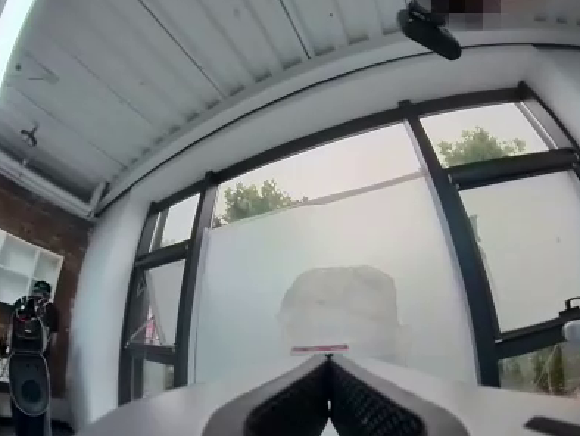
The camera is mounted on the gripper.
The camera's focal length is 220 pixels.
Check whether the width of the bottle at (334,308) is under 31 centimeters.
yes
Find the depth of the bottle at (334,308). Tell me briefly.
Roughly 41.1 centimeters.
The bottle at (334,308) — how long is it? Answer in a sentence.
It's 25.1 centimeters long.
